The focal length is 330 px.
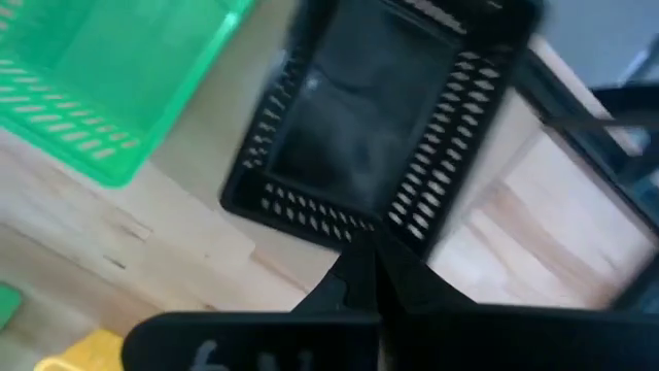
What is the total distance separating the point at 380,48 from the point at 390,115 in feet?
0.160

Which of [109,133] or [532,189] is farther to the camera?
[532,189]

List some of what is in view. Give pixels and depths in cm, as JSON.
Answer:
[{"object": "black basket", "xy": [366, 134], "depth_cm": 25.0}]

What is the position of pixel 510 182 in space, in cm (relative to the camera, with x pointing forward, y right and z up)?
(28.8, 15.6, 0.3)

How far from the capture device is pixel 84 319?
0.840 feet

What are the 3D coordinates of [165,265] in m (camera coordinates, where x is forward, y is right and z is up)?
(0.258, -0.133, -0.062)

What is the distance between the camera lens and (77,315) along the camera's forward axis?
254 mm

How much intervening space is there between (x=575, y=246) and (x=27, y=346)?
0.482m

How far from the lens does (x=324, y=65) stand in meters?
0.236

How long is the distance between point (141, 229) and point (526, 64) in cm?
32.4

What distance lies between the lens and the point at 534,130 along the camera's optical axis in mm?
280

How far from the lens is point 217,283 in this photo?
268mm

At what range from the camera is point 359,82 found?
0.241 m

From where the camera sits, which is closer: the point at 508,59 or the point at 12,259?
the point at 508,59

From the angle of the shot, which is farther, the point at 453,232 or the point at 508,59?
the point at 453,232

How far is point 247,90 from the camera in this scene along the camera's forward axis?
0.240 metres

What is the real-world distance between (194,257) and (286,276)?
0.076m

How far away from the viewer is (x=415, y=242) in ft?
0.726
